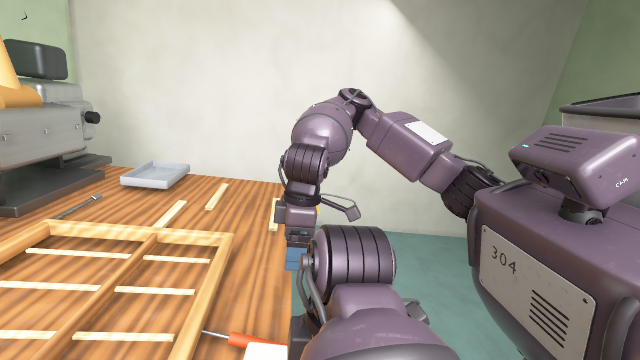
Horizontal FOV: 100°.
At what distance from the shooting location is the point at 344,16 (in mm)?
2436

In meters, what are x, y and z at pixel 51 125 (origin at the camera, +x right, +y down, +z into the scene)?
(-1.127, -0.229, 1.142)

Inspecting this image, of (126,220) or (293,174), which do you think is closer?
(293,174)

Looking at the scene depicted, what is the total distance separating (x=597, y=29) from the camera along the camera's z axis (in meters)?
2.581

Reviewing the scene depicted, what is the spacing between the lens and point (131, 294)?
2.370ft

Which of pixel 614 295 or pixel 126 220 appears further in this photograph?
pixel 126 220

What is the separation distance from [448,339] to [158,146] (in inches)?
112.26

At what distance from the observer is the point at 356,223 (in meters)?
3.079

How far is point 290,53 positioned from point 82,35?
5.657ft

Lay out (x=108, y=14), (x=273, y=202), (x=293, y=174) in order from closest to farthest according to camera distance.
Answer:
1. (x=293, y=174)
2. (x=273, y=202)
3. (x=108, y=14)

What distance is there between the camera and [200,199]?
4.464 feet

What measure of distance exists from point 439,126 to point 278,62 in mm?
1743

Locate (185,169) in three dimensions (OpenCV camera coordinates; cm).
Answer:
(-78.4, -6.1, 158.6)

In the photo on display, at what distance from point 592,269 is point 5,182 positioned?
1.821 meters

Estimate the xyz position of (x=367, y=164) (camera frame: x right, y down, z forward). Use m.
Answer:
(0.503, -0.164, 2.881)

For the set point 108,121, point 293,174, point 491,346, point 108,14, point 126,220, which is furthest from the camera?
point 108,121

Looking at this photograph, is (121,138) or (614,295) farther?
(121,138)

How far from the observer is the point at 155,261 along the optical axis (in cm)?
86.3

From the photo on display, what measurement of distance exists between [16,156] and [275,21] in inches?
80.20

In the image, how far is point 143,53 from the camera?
2354 millimetres

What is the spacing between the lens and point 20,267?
756 millimetres

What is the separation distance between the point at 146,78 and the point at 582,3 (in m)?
4.154

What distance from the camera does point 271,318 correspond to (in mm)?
714
